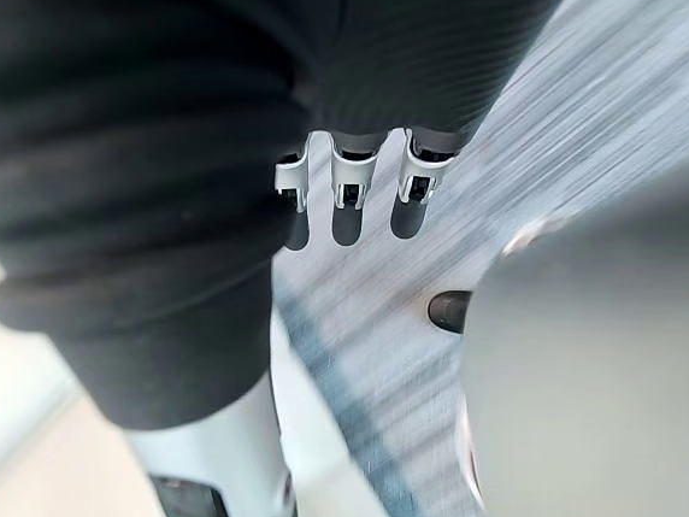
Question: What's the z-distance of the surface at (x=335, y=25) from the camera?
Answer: Roughly 62 millimeters.

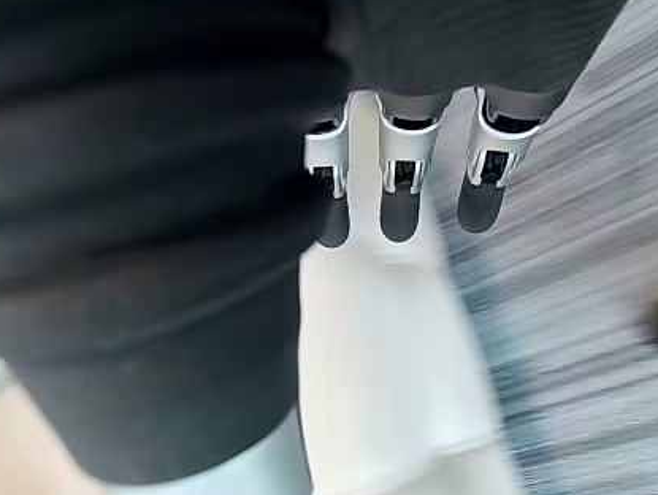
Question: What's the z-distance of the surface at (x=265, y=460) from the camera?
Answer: Roughly 70 millimeters.

